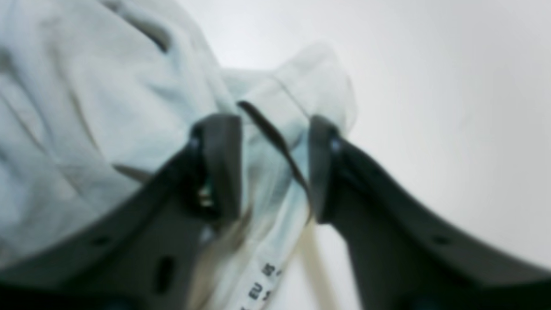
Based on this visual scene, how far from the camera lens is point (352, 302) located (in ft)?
0.51

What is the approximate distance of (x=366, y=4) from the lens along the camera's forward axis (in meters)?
0.17

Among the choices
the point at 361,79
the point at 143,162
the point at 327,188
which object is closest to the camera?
the point at 327,188

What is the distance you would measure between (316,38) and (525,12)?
174 millimetres

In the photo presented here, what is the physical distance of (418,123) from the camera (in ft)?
0.57

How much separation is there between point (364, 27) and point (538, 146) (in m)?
0.15

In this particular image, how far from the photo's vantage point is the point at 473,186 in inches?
6.86

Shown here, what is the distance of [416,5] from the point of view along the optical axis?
181 millimetres

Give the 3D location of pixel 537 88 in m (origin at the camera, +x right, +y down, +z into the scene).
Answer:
(0.197, -0.050, 0.190)

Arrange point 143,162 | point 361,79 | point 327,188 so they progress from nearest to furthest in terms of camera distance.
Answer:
point 327,188 → point 143,162 → point 361,79

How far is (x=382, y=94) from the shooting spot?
171mm

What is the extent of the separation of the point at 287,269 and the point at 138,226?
110 mm

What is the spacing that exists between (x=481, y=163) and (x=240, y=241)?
172mm

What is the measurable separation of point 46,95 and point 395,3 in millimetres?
217

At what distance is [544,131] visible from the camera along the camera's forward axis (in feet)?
0.61

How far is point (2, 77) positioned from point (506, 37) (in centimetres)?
32.0

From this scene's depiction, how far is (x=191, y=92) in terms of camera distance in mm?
131

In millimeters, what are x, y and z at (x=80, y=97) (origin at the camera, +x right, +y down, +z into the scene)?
(-97, -29, 126)

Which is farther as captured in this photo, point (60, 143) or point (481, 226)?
point (481, 226)

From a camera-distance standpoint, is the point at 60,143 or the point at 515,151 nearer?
the point at 60,143

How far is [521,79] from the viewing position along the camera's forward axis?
0.619 feet

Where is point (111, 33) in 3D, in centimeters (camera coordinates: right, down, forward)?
(-8.6, -6.3, 13.2)

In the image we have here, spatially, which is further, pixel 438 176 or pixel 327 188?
pixel 438 176
